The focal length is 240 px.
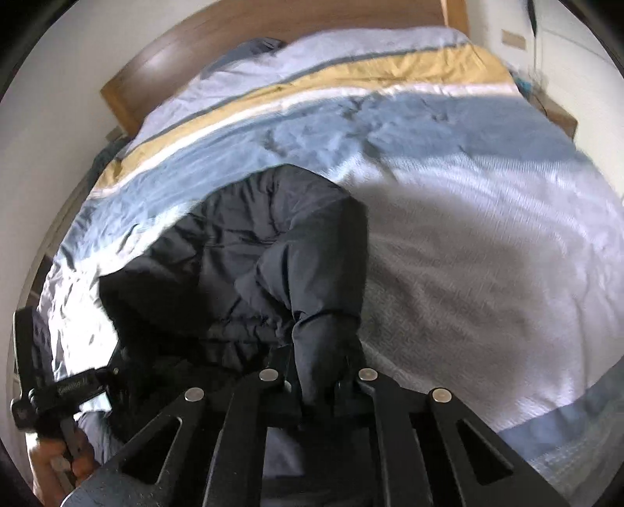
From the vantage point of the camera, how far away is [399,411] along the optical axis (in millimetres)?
60

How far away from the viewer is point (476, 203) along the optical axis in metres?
0.230

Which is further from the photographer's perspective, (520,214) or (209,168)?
(209,168)

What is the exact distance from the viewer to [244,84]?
2.038 feet

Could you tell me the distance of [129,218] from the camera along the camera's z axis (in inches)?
17.46

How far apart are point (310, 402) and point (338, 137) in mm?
388

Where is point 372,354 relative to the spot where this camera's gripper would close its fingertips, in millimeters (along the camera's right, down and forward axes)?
(43, 35, 51)

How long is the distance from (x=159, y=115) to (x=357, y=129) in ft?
2.927

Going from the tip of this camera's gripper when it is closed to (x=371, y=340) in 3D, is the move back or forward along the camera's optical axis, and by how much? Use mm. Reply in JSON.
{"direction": "forward", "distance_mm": 57}

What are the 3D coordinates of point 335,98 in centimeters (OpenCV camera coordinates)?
(4.4, -39.8, 47.5)

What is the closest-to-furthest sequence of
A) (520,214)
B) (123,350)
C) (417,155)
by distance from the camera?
(123,350) < (520,214) < (417,155)

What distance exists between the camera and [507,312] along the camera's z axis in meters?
0.162

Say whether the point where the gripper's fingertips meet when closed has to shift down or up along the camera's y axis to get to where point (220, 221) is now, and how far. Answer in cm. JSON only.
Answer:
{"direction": "up", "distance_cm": 8.5}

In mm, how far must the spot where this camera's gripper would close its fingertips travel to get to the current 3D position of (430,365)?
104

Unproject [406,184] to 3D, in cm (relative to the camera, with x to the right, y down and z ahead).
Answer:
(11.0, -9.9, 27.0)

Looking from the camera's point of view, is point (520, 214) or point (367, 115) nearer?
point (520, 214)

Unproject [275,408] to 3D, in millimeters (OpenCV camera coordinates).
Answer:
(-14, 48, 69)

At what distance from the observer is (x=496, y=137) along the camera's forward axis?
292mm

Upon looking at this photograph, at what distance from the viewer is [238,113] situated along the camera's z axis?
56.9 cm

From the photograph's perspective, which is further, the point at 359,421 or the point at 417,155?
the point at 417,155

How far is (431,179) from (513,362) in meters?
0.229

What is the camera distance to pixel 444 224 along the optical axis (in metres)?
0.228

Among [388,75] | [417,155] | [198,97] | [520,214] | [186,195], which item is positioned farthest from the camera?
[198,97]

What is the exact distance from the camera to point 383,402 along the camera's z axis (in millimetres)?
65

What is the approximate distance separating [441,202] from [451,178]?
53 millimetres

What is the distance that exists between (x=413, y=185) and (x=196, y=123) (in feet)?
2.442

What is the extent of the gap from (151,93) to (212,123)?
72.7cm
